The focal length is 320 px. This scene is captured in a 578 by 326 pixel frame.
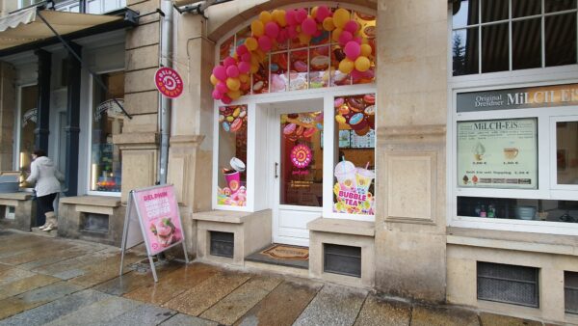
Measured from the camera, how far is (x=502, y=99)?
386cm

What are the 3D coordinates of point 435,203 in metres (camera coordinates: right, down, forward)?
(1.71, 0.47, 3.71)

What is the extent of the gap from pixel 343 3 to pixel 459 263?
3.83m

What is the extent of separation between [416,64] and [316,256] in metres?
2.77

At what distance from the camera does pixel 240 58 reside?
4.95 m

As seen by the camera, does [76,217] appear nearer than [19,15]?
No

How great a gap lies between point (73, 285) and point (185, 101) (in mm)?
3074

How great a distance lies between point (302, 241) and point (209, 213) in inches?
63.3

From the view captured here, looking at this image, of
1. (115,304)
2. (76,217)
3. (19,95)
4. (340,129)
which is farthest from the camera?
(19,95)

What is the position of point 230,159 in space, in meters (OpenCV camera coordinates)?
(-1.02, -0.06, 5.59)

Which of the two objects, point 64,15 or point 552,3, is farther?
point 64,15

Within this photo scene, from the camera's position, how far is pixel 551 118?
12.0ft

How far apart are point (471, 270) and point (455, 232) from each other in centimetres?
43

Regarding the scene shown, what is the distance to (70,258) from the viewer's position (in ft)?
17.2

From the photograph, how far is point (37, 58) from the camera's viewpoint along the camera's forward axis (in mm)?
7891

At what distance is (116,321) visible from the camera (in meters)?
3.28

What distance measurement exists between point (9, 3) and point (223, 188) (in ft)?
25.7

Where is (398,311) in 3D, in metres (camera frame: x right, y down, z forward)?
(1.20, 1.63, 3.50)

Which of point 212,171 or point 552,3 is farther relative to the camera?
point 212,171

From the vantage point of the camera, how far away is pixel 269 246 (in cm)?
539

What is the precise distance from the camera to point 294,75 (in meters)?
5.18

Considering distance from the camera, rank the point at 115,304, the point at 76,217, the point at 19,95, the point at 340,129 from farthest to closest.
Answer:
the point at 19,95, the point at 76,217, the point at 340,129, the point at 115,304

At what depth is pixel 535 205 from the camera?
371 centimetres
